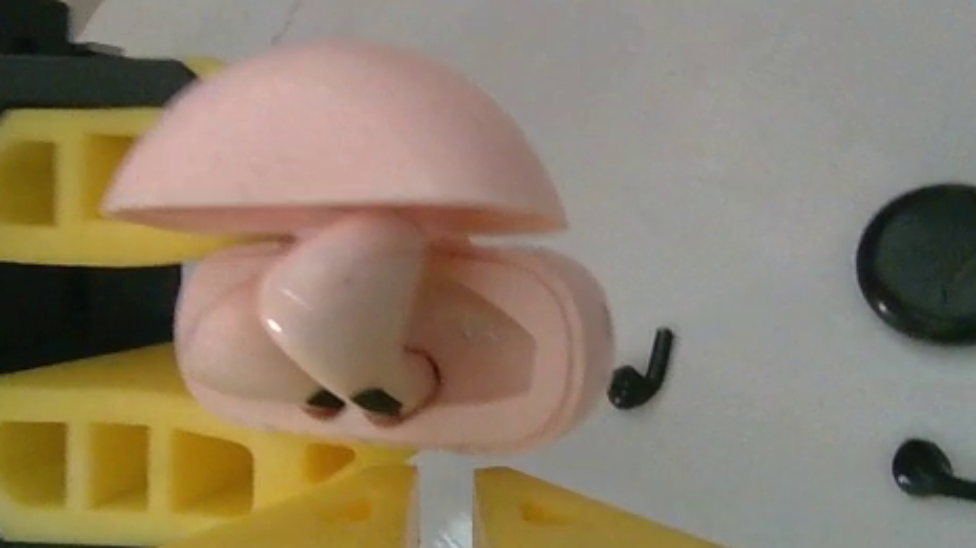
| left/right shift for the black disc | right by 5.8 in |
| the black disc along-axis offset from the gripper tips | 5.4 in |
